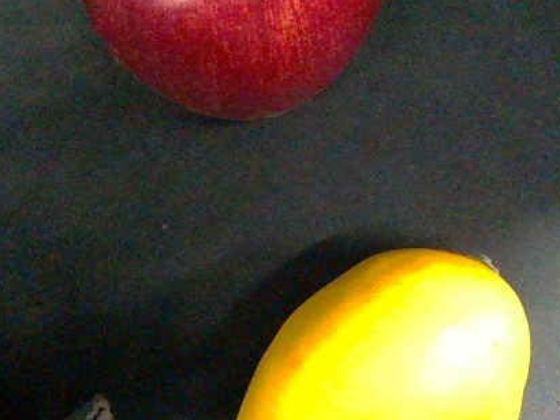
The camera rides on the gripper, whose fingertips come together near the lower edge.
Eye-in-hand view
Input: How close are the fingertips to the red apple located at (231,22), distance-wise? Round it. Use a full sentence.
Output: Measured from the fingertips, the red apple located at (231,22) is 3 inches away.
